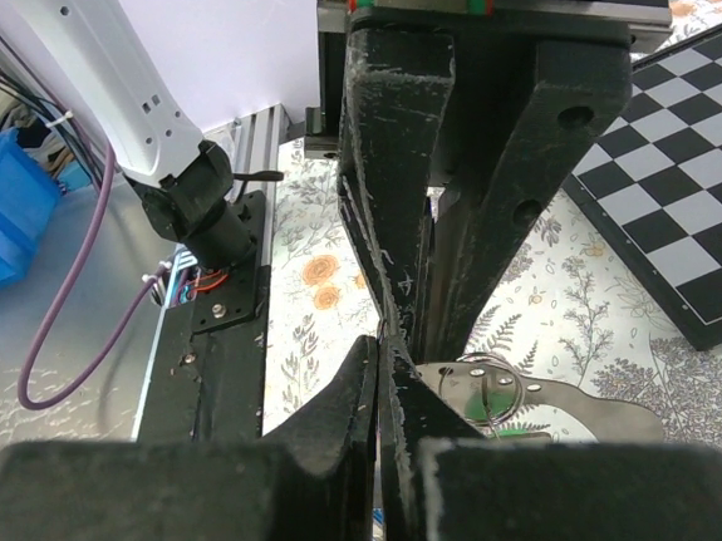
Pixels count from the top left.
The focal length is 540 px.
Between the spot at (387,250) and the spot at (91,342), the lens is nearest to the spot at (387,250).
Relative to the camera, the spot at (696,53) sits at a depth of 524 mm.
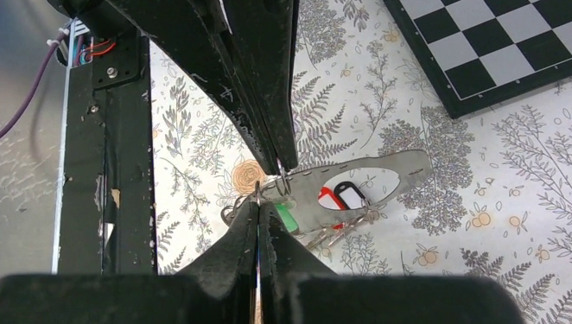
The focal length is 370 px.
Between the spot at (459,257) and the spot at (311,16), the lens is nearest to the spot at (459,257).
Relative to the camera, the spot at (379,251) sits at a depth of 355 mm.
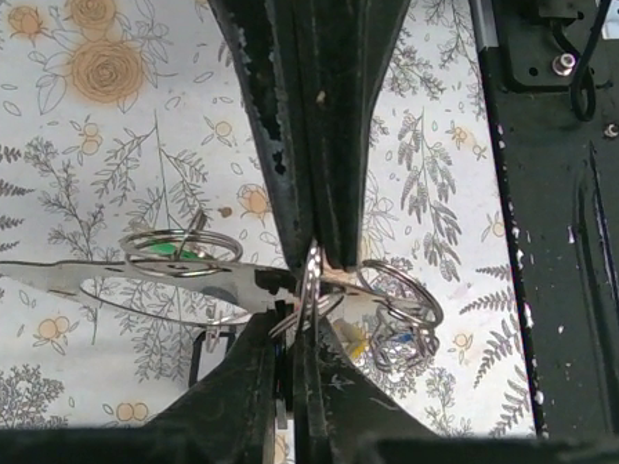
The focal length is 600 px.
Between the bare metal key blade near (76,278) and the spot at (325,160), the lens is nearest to the spot at (325,160).
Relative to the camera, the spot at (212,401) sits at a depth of 86 mm.
